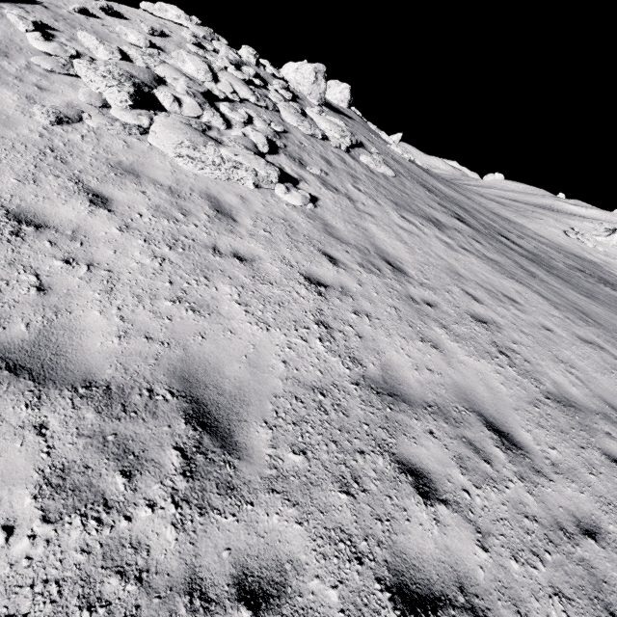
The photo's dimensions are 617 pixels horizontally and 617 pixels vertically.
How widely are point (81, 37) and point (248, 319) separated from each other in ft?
33.9

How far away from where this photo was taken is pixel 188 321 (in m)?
3.87

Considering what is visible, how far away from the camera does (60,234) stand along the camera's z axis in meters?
4.04

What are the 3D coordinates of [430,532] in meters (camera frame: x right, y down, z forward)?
(1.20, 2.20, 3.03)

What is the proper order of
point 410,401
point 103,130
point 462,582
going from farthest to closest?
point 103,130 → point 410,401 → point 462,582

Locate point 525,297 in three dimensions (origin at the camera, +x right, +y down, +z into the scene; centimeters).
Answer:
(676, -34, 959)

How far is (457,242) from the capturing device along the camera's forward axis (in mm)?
11617

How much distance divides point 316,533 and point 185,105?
1010 cm

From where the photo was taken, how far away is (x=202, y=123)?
8.47 metres

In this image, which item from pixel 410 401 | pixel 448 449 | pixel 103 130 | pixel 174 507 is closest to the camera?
pixel 174 507

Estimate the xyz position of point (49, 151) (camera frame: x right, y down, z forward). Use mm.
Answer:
(-4300, -2603, 5125)

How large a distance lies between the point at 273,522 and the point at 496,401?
419cm

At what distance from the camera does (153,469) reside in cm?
257

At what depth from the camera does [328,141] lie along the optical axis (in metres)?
13.9

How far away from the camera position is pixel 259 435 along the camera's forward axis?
3.13 m

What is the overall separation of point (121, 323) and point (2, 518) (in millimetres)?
1895

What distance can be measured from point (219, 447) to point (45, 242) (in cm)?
339

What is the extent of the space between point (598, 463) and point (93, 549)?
6.55 metres

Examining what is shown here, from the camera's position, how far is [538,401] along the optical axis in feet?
18.1

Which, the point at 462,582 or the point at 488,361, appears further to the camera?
the point at 488,361

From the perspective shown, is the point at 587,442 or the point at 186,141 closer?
the point at 587,442

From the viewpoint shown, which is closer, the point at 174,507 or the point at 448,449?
the point at 174,507

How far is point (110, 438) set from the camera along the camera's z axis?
2.62 meters
